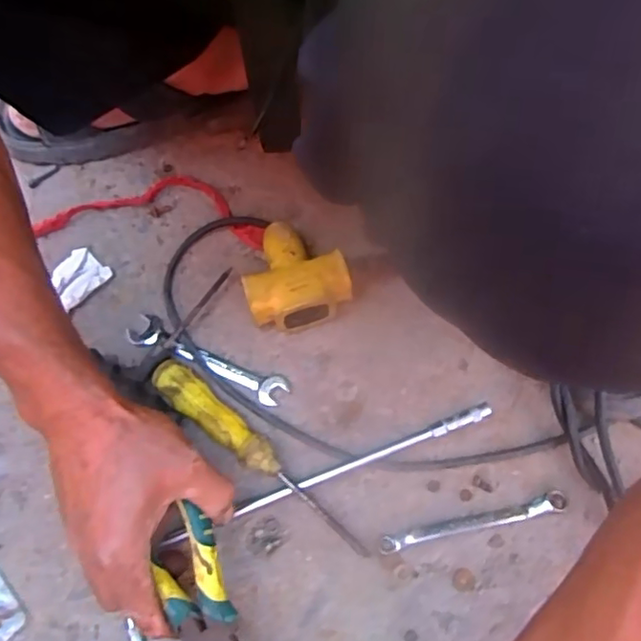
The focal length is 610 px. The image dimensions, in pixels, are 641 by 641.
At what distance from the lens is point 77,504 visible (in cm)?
35.7

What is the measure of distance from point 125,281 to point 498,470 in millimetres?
343

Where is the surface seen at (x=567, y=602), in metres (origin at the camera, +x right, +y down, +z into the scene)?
(0.111, 0.126, 0.272)

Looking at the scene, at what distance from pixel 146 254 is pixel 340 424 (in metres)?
0.23

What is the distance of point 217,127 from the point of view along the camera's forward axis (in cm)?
57.2

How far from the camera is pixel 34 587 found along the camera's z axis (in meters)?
0.43

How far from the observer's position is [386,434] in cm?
46.6

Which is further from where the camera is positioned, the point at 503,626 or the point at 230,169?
the point at 230,169

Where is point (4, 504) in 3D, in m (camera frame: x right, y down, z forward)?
(-0.237, 0.138, 0.454)

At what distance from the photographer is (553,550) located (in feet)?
1.40

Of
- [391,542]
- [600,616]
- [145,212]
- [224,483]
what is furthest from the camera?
[145,212]

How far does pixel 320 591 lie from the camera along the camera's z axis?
415 mm

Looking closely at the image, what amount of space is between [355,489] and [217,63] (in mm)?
369

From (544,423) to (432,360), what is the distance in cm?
9.7

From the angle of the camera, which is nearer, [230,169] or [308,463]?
[308,463]

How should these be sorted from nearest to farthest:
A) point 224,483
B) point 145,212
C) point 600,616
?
point 600,616 → point 224,483 → point 145,212

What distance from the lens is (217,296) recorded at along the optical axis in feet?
1.66

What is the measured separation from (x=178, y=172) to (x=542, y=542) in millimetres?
436

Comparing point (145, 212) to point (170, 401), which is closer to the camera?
point (170, 401)

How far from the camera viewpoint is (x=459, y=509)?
0.44m

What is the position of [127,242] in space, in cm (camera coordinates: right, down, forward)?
(-17.1, -6.9, 53.7)

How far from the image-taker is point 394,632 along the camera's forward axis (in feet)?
1.34

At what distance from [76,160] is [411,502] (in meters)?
0.44
